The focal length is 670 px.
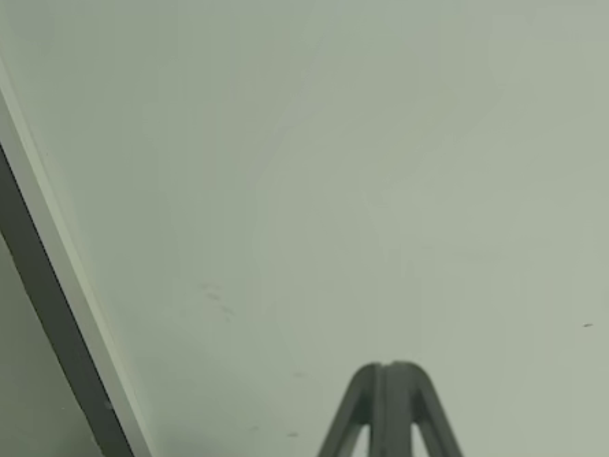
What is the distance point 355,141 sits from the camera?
24.13 inches

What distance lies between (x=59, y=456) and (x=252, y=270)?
325mm

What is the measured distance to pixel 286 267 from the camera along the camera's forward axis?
2.201 feet

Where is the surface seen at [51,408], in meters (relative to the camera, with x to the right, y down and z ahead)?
(-0.285, 0.203, 0.754)

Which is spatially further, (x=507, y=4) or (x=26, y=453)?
(x=26, y=453)

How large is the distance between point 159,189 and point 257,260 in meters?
0.11

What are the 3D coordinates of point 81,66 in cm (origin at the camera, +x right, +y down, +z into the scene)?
(-19.0, -13.7, 63.3)

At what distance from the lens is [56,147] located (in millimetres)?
666

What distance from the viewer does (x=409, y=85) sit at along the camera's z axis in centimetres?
58.6

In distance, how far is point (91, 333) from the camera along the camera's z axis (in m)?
0.73

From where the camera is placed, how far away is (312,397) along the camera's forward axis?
0.72 metres

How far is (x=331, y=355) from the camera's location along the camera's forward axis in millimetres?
700

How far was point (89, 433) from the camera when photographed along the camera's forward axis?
2.649ft

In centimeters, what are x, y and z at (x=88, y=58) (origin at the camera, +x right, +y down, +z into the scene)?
(-18.3, -14.3, 62.9)

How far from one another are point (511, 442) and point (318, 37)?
466mm

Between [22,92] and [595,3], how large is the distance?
496mm

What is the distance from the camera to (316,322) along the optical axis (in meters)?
0.69

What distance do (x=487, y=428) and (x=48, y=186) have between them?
1.702 feet

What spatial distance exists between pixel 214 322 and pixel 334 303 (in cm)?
13.2

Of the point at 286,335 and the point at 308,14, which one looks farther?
the point at 286,335

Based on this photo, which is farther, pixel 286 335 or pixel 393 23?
pixel 286 335
